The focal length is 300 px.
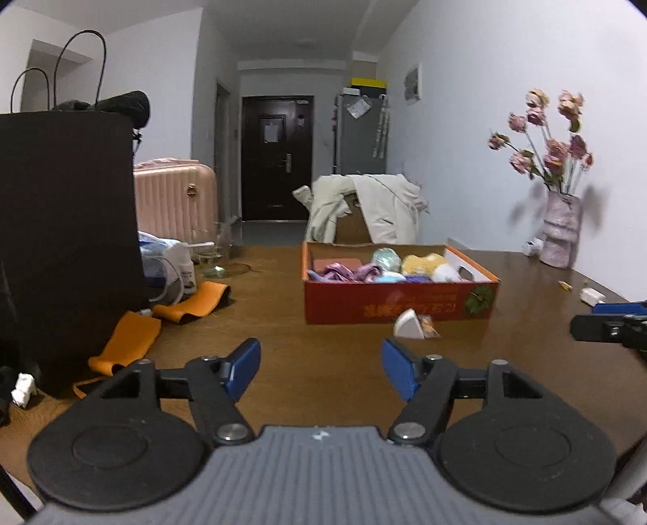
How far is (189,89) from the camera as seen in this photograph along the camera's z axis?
2.269 metres

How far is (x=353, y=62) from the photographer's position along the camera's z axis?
323.9 cm

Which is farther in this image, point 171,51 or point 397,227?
point 171,51

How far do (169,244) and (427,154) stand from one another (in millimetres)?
1989

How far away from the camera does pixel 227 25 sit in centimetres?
246.2

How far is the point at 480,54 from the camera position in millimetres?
1121

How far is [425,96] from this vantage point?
1.931 meters

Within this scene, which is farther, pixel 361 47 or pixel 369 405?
pixel 361 47

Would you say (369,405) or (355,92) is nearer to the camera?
(369,405)

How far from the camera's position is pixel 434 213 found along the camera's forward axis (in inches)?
77.07

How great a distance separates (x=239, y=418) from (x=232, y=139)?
4667 mm

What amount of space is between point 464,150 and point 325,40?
287.0 centimetres

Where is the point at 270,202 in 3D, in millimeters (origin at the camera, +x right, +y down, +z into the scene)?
(-843, -1101, 4841)

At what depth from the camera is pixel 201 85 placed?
2472 mm

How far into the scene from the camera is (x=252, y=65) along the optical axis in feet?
12.432

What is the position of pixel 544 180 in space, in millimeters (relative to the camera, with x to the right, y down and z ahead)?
(709, -284, 738)

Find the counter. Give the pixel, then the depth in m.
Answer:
(323, 363), 0.360 m

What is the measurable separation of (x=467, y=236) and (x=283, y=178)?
3734 mm
